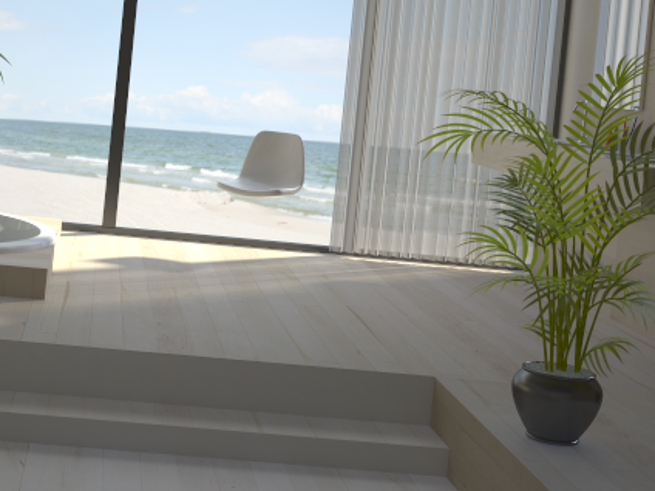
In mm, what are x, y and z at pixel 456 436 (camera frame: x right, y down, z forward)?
(405, 601, 4564)

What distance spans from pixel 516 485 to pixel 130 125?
46.8ft

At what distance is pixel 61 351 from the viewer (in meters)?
4.67

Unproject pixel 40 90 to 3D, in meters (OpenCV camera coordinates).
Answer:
(-3.70, -1.99, 17.39)

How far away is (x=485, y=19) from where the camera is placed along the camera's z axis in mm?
7698

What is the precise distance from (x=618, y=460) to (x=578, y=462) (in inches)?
5.6

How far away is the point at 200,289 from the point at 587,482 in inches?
105

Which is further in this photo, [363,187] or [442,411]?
[363,187]

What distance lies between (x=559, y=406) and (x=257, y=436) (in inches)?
40.0

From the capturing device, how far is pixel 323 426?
4712mm

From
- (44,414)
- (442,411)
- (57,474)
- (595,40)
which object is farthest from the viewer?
(595,40)

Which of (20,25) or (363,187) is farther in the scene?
(20,25)

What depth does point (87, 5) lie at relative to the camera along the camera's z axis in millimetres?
17376

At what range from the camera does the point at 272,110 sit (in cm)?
1787

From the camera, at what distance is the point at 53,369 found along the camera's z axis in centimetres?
467

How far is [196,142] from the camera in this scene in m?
17.9

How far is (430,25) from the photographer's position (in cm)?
761

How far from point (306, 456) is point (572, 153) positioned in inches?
54.5

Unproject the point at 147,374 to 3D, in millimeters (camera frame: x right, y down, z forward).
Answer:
(-616, 439, 4725)

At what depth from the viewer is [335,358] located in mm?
4984

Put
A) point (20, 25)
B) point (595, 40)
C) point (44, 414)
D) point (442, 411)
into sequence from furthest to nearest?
point (20, 25)
point (595, 40)
point (442, 411)
point (44, 414)

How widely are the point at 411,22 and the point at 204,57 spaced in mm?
10404

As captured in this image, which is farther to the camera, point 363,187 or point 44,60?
point 44,60
